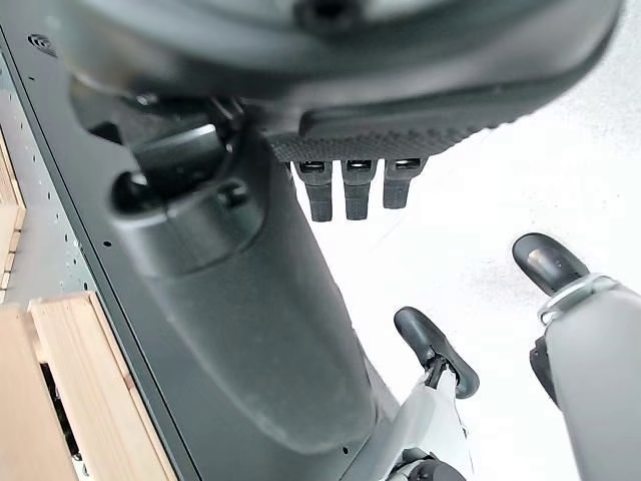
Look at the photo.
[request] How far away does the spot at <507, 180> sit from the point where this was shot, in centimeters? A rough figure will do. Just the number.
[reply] 53
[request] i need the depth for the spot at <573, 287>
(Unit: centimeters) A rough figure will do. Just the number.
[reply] 27
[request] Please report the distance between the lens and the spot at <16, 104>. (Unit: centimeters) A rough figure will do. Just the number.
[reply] 59
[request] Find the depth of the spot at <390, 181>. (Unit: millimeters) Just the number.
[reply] 143
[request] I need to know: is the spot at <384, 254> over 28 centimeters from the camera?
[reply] Yes.
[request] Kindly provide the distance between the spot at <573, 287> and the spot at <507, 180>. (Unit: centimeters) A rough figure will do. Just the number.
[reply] 31
